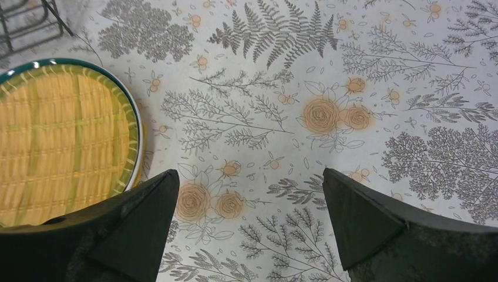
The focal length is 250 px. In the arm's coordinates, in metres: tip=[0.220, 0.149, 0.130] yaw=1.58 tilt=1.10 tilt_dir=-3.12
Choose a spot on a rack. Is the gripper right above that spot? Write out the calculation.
Rack: at (30, 17)
Where the gripper would land: (255, 187)
Gap right in the image ≈ -0.286 m
Gap up in the image ≈ 0.216 m
Image right, in the arm's axes = (cos(yaw), sin(yaw)) = (cos(1.58), sin(1.58)) = (-0.009, 1.000)
Image up, in the arm's axes = (-sin(yaw), cos(yaw)) = (-1.000, -0.009)
Move = gap right × image right + gap up × image up = -0.286 × (-0.009, 1.000) + 0.216 × (-1.000, -0.009) = (-0.213, -0.288) m
New position = tip + move = (0.220, 0.149) + (-0.213, -0.288) = (0.007, -0.139) m
Length of the move = √((-0.213)² + (-0.288)²) = 0.358 m
Lined up (within 0.02 m)? 0.358 ≥ 0.02, so no
